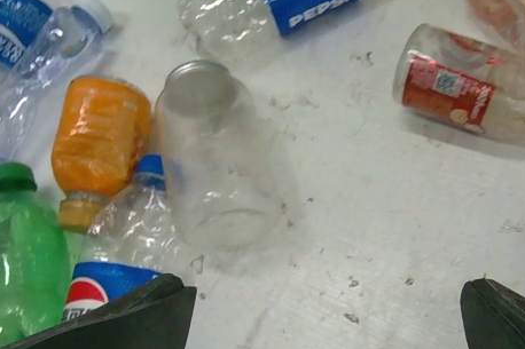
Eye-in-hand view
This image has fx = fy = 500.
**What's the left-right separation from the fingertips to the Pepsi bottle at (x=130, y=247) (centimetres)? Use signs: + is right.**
-14

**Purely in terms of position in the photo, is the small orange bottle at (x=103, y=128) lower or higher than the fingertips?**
higher

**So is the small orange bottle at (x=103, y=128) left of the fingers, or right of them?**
left

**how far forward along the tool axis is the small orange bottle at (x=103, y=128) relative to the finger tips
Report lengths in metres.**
0.21

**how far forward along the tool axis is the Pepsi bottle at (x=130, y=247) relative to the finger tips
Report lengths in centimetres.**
14

